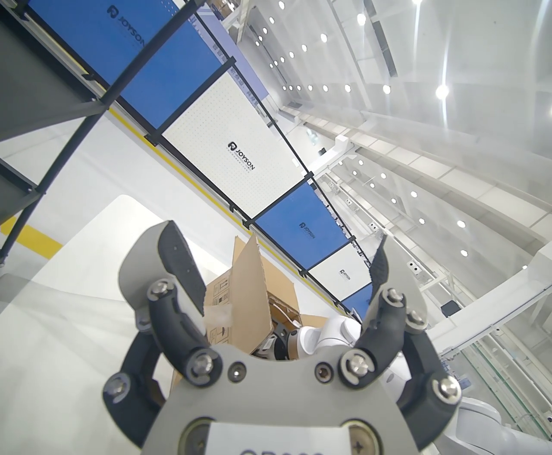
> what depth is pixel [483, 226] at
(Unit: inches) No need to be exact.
222
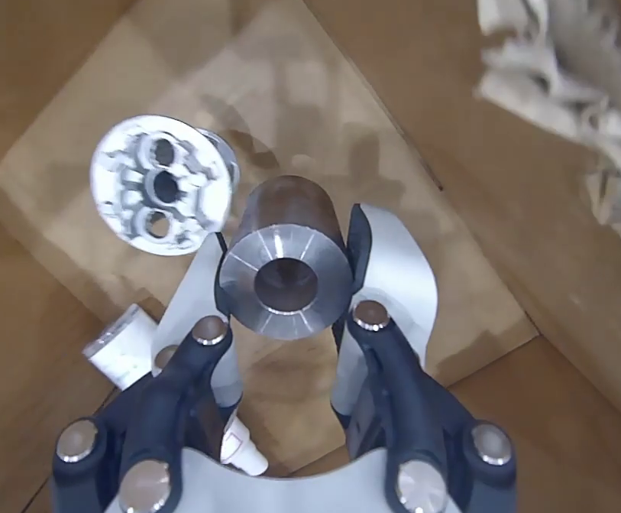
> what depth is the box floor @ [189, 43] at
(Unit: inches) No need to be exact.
7
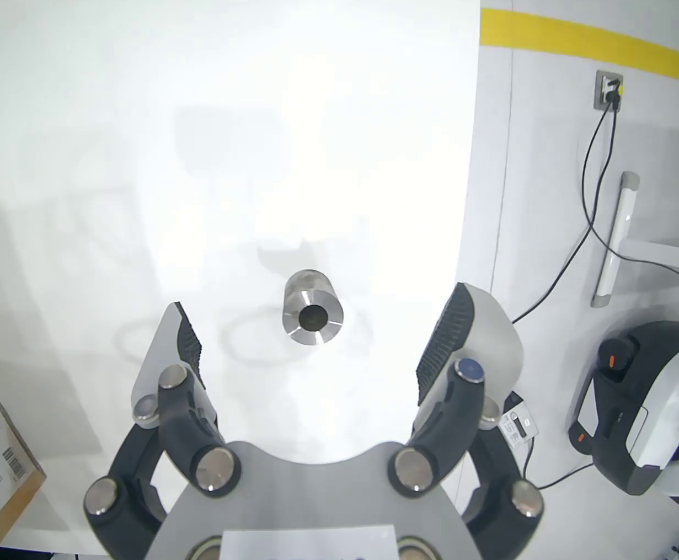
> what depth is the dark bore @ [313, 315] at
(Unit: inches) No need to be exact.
6
